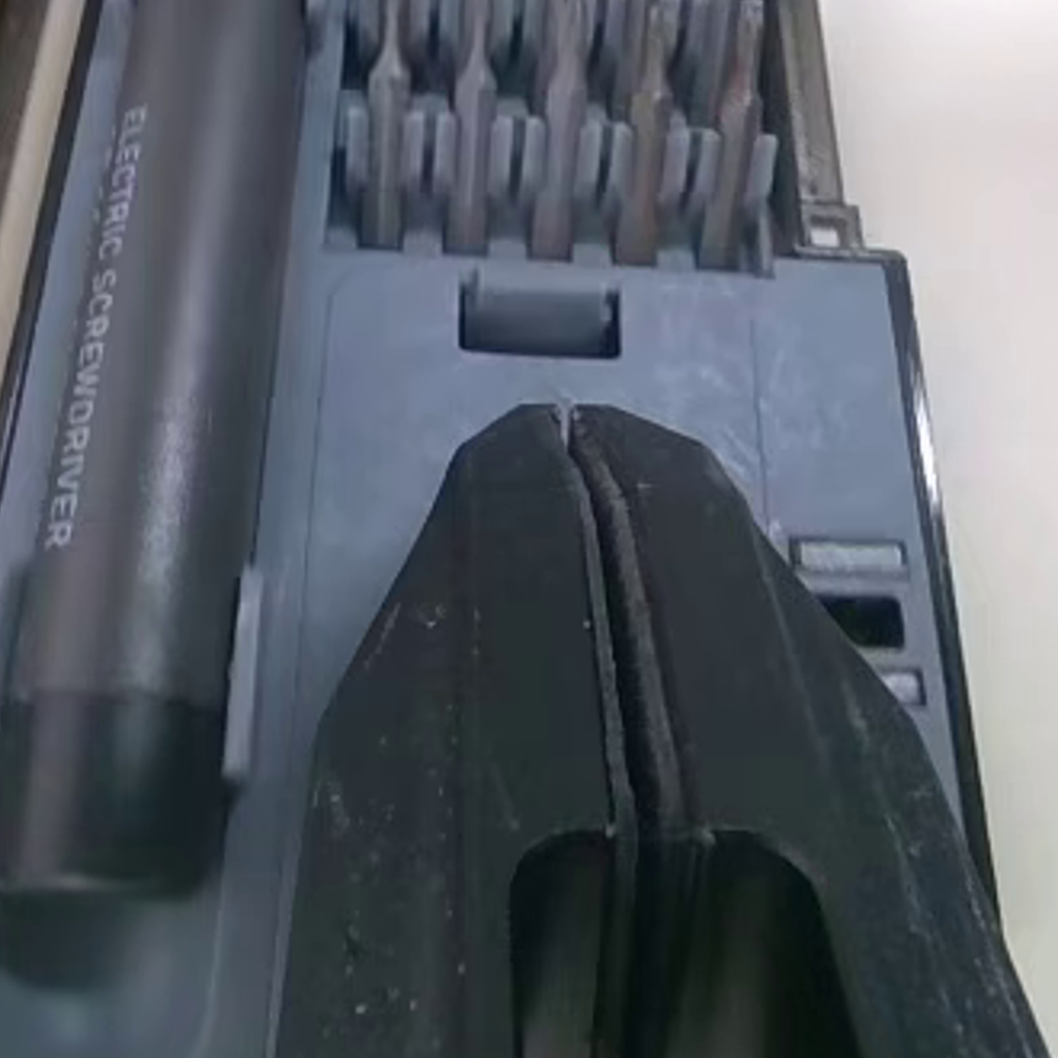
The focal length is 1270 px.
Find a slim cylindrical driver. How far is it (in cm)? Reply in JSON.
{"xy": [120, 668], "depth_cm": 9.0}
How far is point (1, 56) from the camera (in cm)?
13.6
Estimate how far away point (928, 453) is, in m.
0.110
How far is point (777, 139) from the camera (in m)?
0.129
